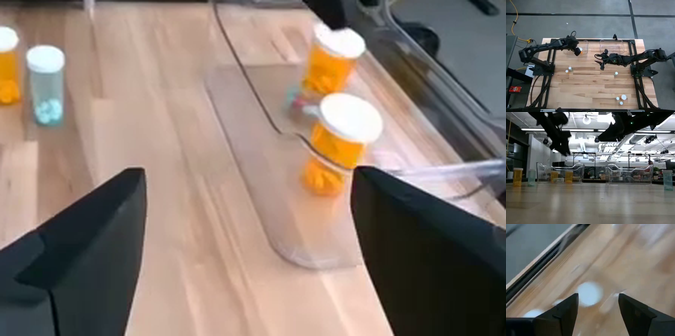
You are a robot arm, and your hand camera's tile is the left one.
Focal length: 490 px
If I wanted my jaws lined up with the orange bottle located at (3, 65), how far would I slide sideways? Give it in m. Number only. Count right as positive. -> -0.170
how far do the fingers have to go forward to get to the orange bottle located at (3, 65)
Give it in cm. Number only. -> 26.6
